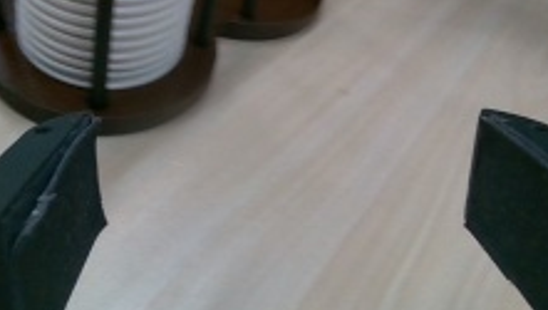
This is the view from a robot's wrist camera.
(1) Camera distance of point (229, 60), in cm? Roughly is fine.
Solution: around 27 cm
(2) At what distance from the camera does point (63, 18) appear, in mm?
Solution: around 188 mm
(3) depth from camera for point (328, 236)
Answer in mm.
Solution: around 213 mm
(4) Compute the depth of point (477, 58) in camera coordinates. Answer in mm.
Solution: around 325 mm
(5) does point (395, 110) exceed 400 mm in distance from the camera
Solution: nope
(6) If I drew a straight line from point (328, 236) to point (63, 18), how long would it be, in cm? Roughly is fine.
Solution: around 13 cm
